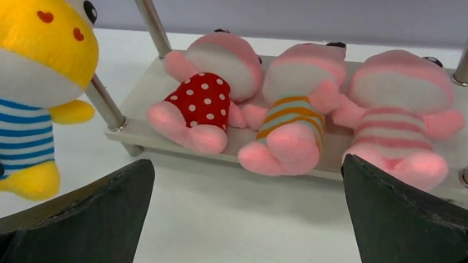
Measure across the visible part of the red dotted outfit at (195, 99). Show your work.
Real size ≈ 7.5 cm
Endpoints: (167, 97), (229, 102)
Size in pixels = √((229 − 167)² + (102 − 97)²) = 62 px
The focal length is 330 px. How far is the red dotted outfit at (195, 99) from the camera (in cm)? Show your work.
Depth = focal length × real size ÷ size in pixels = 330 × 7.5 ÷ 62 = 39.9 cm
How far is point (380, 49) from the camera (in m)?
0.60
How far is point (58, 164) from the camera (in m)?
0.54
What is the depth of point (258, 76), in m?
0.43
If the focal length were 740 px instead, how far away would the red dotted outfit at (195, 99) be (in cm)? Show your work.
Depth = focal length × real size ÷ size in pixels = 740 × 7.5 ÷ 62 = 89.5 cm
